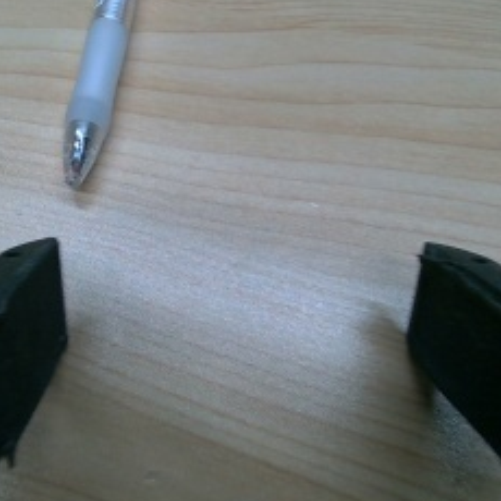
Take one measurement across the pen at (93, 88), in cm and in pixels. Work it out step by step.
True size ≈ 1.1 cm
Edge pixels: (75, 84), (115, 94)
Size in the image = √((115 - 75)² + (94 - 84)²) = 41 px
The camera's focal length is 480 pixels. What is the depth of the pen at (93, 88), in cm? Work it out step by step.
Depth = focal length × true size / size in the image = 480 × 1.1 / 41 = 12.9 cm
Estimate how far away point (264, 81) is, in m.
0.138
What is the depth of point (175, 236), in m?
0.113
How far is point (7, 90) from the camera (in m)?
0.136
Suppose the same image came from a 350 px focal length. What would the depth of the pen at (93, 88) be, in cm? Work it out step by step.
Depth = focal length × true size / size in the image = 350 × 1.1 / 41 = 9.4 cm
